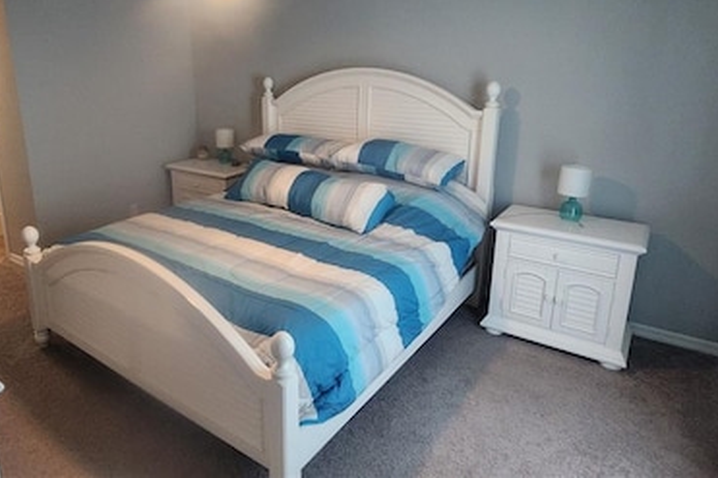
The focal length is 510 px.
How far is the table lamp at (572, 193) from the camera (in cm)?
262.5
